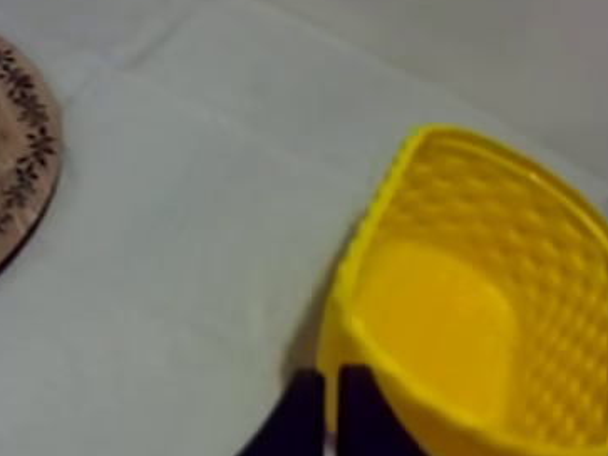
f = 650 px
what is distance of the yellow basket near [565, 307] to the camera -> 0.432 m
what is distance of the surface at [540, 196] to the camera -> 0.433 m
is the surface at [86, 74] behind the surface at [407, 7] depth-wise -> Nope
